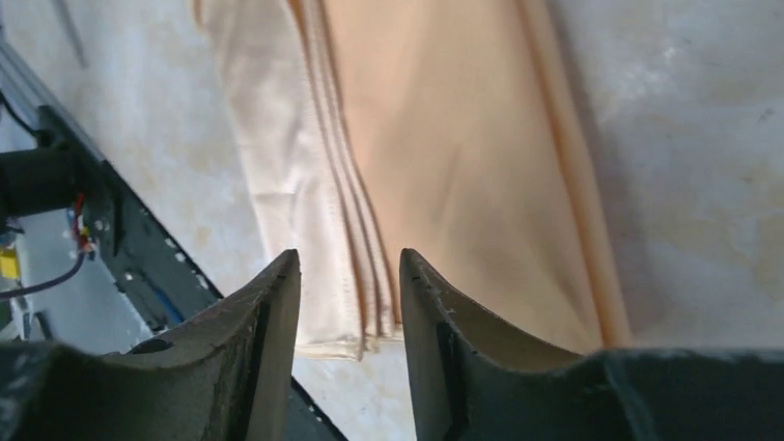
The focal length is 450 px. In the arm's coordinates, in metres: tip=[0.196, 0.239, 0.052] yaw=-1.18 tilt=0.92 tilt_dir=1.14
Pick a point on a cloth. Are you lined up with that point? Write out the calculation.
Cloth: at (388, 52)
Going straight down, the gripper lands at: (422, 227)
Offset right in the picture ≈ -0.018 m
Offset up in the picture ≈ 0.067 m
Picture right, in the arm's axes = (cos(yaw), sin(yaw)) = (cos(-1.18), sin(-1.18)) = (0.381, -0.925)
Picture up, in the arm's axes = (-sin(yaw), cos(yaw)) = (0.925, 0.381)
Move = offset right × picture right + offset up × picture up = -0.018 × (0.381, -0.925) + 0.067 × (0.925, 0.381) = (0.055, 0.042) m
Goal = tip + move = (0.196, 0.239) + (0.055, 0.042) = (0.251, 0.281) m
Distance to move = √(0.055² + 0.042²) = 0.069 m
Lined up (within 0.02 m)? 0.069 ≥ 0.02, so no
